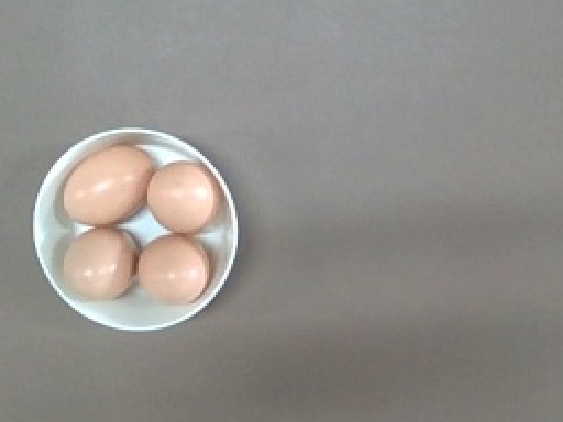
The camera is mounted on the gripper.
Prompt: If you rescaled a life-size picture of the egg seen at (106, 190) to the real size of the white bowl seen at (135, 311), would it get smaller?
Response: no

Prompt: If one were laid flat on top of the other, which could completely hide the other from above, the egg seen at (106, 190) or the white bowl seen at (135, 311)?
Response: the white bowl

